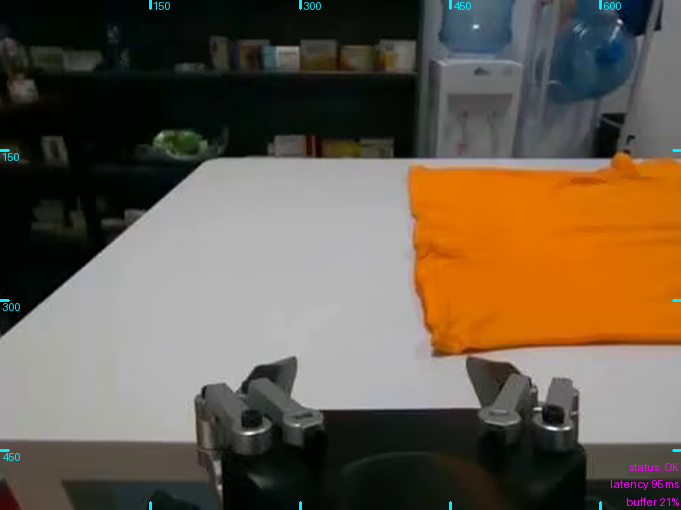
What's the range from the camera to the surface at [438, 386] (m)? 0.30 metres
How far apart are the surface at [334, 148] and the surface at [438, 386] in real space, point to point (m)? 1.80 metres
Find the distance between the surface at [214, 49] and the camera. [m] 1.93 metres
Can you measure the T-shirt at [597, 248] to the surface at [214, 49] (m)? 1.88 metres
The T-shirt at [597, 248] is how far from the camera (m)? 0.45 metres
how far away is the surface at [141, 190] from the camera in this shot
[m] 2.17 metres
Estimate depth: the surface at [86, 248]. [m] 2.10 metres
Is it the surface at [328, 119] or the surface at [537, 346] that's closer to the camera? The surface at [537, 346]
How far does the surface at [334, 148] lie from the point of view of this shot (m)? 2.01 metres
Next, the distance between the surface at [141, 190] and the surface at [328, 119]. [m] 0.93 metres
